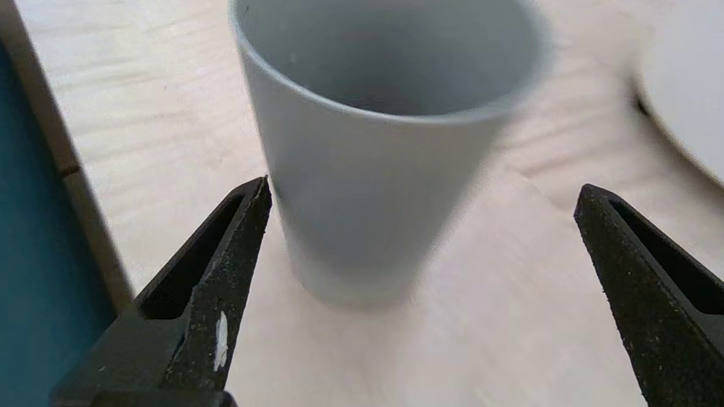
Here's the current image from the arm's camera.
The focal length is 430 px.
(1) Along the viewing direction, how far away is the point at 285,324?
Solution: 0.171 m
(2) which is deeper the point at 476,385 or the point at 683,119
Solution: the point at 683,119
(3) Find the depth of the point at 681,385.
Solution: 0.078 m
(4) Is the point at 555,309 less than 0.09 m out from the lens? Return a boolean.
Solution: false
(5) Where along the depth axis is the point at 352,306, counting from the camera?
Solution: 0.178 m
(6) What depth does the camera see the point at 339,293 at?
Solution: 0.169 m
